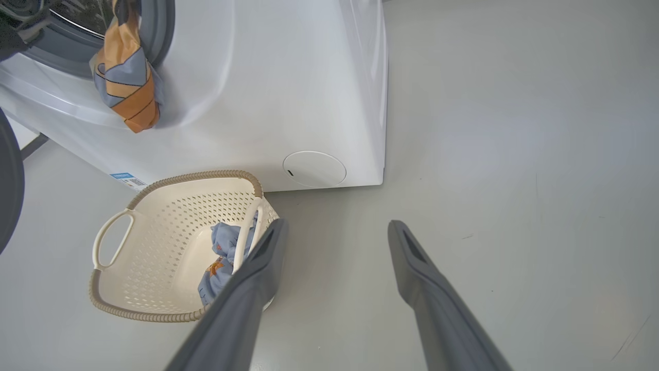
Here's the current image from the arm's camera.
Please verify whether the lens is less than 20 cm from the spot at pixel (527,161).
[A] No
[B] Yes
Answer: A
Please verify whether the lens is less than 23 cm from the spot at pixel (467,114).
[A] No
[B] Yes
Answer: A
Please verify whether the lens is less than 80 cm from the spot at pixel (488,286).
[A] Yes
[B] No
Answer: A
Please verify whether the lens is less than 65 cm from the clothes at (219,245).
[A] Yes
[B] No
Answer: A
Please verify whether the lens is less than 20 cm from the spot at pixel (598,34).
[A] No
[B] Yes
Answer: A
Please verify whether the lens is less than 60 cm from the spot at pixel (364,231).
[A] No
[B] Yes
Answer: B
